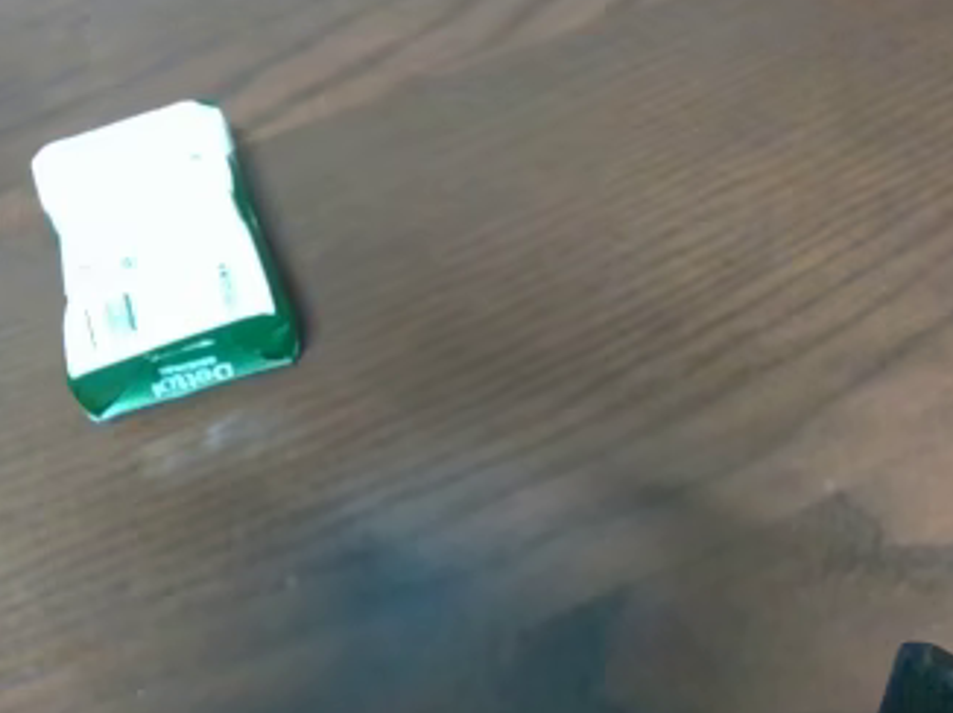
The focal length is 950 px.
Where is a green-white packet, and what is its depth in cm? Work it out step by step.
Pixel: (179, 325)
Edges: (64, 286), (259, 225)
Size in the image = sqrt((259 - 64)^2 + (286 - 225)^2) = 204 px
Actual size ≈ 5.3 cm
Distance from the camera = focal length * actual size / size in the image = 950 * 5.3 / 204 = 24.7 cm
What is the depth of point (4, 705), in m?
0.21
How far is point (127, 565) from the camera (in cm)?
22.6
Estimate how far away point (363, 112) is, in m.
0.31
